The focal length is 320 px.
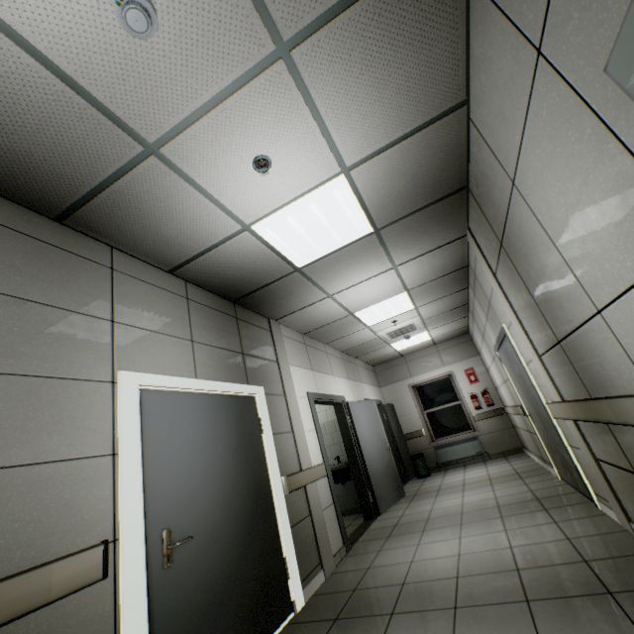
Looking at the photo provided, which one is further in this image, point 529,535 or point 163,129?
point 529,535

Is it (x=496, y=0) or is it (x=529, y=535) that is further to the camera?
(x=529, y=535)

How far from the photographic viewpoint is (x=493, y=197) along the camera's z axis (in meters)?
2.66

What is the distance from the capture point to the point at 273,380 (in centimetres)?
429

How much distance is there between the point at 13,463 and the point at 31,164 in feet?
5.63

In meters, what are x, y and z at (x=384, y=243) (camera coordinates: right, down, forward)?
(0.81, -0.88, 3.76)

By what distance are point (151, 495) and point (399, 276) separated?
12.8 feet

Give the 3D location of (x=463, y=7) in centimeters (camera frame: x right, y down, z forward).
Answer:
(81, -172, 176)

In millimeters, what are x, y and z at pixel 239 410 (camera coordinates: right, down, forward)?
(-828, 997, 3375)

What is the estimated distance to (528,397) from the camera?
4.61 meters

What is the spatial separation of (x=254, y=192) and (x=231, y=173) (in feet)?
0.84

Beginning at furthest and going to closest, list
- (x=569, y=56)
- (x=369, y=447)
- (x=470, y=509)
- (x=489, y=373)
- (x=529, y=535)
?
(x=489, y=373) > (x=369, y=447) > (x=470, y=509) > (x=529, y=535) > (x=569, y=56)

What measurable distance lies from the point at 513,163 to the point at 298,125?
56.4 inches

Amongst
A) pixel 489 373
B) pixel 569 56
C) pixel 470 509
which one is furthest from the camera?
pixel 489 373

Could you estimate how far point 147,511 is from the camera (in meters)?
2.12

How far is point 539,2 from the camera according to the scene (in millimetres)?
1259

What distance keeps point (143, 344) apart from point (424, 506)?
5308mm

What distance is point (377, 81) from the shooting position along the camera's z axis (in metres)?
2.01

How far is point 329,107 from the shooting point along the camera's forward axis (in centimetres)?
208

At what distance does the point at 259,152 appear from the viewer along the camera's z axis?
2.24 m

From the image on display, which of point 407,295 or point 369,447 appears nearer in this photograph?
point 407,295

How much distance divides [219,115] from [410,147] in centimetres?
148

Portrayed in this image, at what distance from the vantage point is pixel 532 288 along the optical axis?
267 cm
